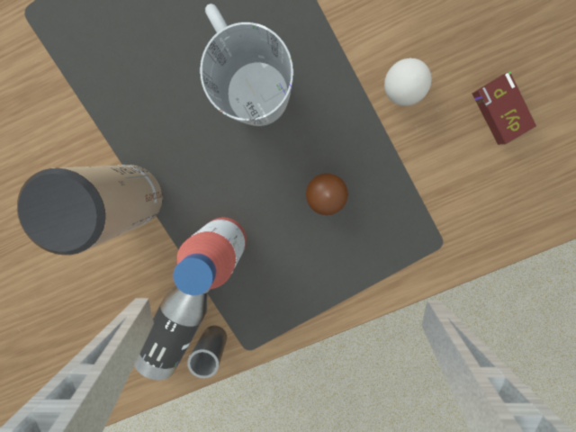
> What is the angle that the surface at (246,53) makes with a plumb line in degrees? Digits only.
3
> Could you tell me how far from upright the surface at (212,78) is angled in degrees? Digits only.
2
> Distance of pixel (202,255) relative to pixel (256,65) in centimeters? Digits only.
20.0
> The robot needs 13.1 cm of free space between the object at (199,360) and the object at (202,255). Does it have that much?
No.
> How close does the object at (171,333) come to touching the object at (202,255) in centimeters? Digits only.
1.3
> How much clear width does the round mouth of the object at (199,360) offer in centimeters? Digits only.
2.7
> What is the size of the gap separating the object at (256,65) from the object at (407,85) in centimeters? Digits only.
9.2
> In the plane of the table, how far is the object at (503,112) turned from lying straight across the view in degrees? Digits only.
58
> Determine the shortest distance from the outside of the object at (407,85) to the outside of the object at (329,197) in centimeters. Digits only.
8.9
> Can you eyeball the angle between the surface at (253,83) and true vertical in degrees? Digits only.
90
